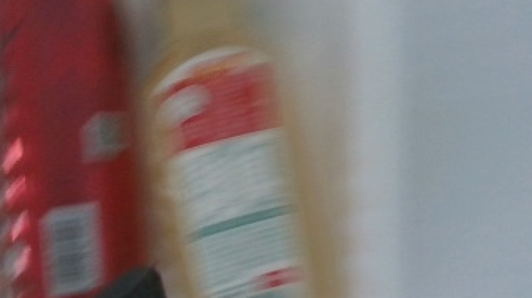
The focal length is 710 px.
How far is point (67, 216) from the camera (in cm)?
27.7
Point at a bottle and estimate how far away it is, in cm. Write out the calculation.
Position in the image: (236, 194)
Opposite edges: (154, 171), (295, 135)
Size in the image = √((295 − 154)² + (171 − 135)²) = 146 px
True size ≈ 5.7 cm
Distance from the camera = focal length × true size / size in the image = 710 × 5.7 / 146 = 27.7 cm
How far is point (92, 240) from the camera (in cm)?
27.7
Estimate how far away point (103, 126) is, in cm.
28.5
